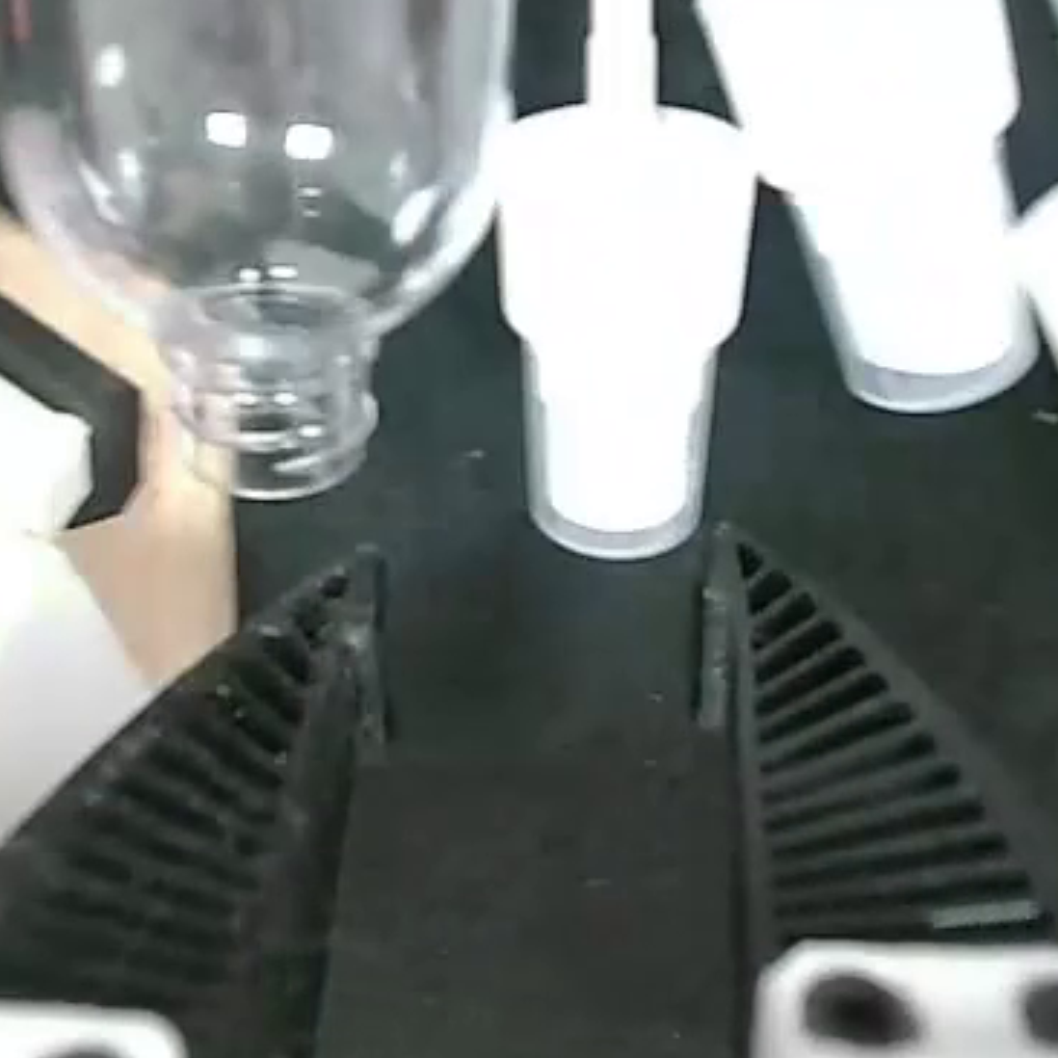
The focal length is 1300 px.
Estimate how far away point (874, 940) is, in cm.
8.4
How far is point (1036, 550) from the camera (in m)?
0.148
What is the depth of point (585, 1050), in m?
0.193
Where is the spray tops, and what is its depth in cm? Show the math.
Position in the image: (620, 322)
Opposite edges: (506, 136), (753, 167)
Apparent size = sqrt((753 - 506)^2 + (167 - 136)^2) = 249 px
Actual size ≈ 2.4 cm
Depth = focal length * actual size / apparent size = 1300 * 2.4 / 249 = 12.5 cm
